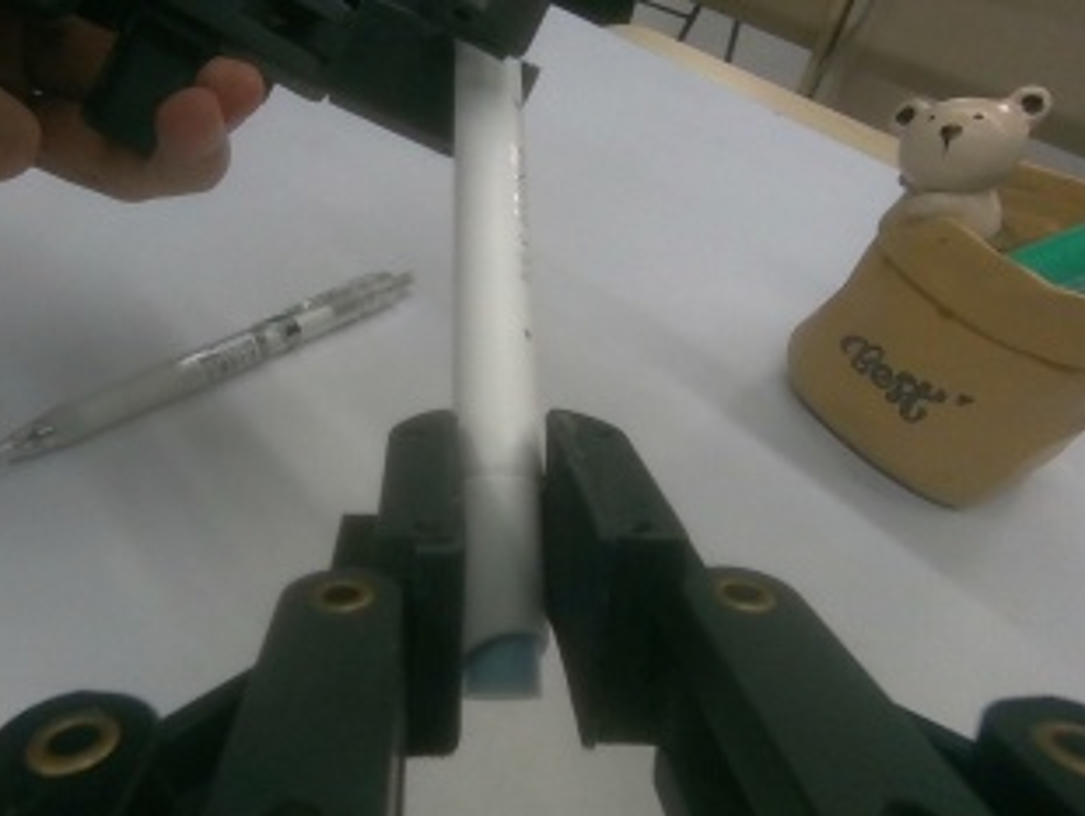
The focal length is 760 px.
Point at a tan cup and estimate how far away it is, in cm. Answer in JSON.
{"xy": [960, 362], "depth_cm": 20.4}
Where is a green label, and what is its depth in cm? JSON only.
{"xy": [1065, 257], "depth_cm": 19.8}
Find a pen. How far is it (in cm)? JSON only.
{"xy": [369, 292], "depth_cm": 27.1}
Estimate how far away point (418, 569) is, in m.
0.07
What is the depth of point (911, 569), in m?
0.21
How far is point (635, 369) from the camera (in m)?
0.27
